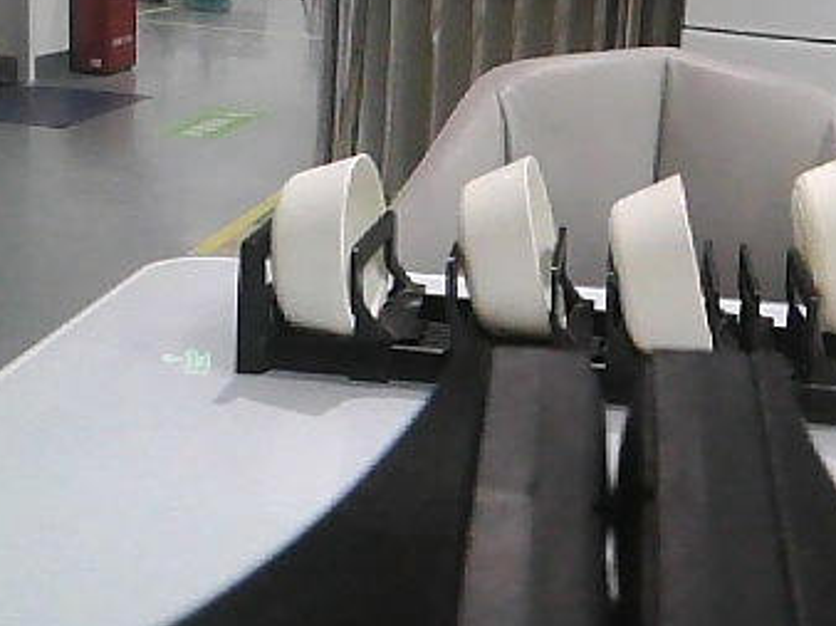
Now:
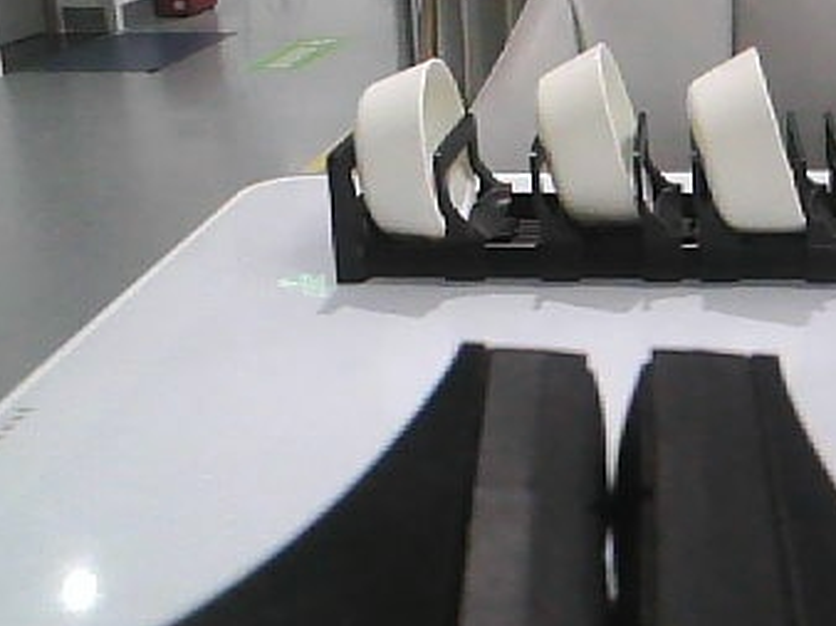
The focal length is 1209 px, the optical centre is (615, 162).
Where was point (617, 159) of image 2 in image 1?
[534, 272]
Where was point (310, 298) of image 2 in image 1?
[207, 385]
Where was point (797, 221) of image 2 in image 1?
[705, 350]
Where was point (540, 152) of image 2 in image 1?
[458, 257]
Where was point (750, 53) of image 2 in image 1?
[674, 179]
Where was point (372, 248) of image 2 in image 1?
[275, 339]
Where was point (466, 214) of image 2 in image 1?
[376, 312]
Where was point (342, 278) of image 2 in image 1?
[242, 367]
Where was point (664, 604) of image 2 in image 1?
on the gripper
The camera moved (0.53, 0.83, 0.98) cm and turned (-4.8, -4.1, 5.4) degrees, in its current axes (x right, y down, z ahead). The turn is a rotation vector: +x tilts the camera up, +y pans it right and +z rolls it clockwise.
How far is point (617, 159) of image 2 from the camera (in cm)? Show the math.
In image 1: (534, 272)
Lens distortion: small
Corrected for the turn = (534, 272) rotated by (4.8, 4.1, -5.4) degrees = (627, 173)
Shift in y = 173 - 159 = 14 px
Pixels from centre = 173 - 162 = 11 px
Depth = (focal length * move down - pixels from centre * move ahead) / shift = (1209 * 0.83 - 11 * 0.98) / 14 = (1003.47 - 10.78) / 14 = 992.69 / 14 = 70.9 cm
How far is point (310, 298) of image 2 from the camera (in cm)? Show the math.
In image 1: (207, 385)
Lens distortion: small
Corrected for the turn = (207, 385) rotated by (4.8, 4.1, -5.4) degrees = (323, 310)
Shift in x = 323 - 310 = 13 px
Pixels from centre = 323 - 615 = -292 px
Depth = (focal length * move right - pixels from centre * move ahead) / shift = (1209 * 0.53 - (-292) * 0.98) / 13 = (640.77 - (-286.16)) / 13 = 926.93 / 13 = 71.3 cm
